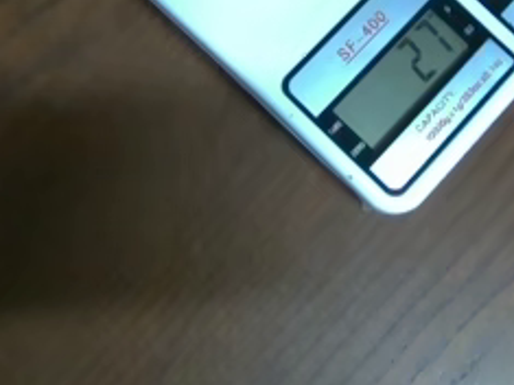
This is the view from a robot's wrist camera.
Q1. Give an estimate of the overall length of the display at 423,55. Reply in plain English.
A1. It comes to about 5.2 cm.

